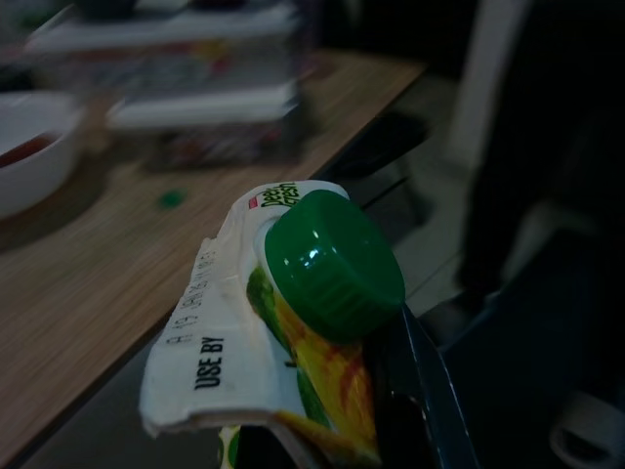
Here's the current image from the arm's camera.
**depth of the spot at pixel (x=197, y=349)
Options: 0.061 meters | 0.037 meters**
0.061 meters

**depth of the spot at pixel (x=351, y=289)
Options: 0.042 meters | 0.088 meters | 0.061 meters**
0.061 meters

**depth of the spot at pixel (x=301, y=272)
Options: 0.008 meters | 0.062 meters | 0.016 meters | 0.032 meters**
0.062 meters

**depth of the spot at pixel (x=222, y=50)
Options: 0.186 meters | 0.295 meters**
0.295 meters

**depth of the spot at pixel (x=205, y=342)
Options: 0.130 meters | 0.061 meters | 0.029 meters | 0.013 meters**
0.061 meters

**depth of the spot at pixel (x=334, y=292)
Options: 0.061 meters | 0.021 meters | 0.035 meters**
0.061 meters

